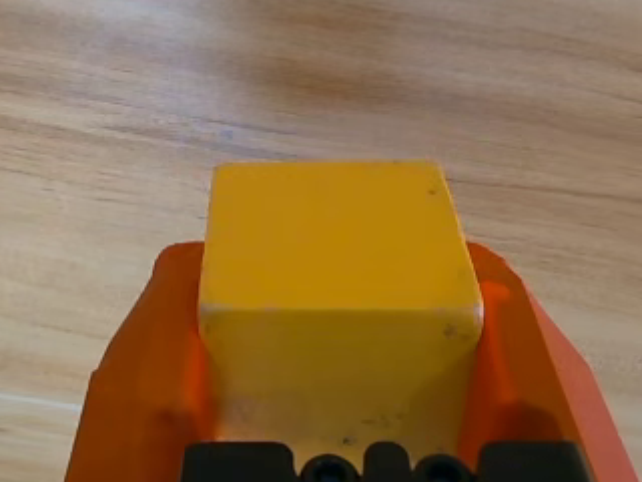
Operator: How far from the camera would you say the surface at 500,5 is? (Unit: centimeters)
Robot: about 19.8 centimeters
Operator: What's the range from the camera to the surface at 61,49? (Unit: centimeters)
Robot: about 19.7 centimeters
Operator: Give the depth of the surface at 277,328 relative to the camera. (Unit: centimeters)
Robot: about 12.0 centimeters
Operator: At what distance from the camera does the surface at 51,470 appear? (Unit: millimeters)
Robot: about 263 millimeters
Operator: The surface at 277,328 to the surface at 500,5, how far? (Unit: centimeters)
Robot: about 11.8 centimeters
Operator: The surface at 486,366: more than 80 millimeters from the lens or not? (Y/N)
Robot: Y
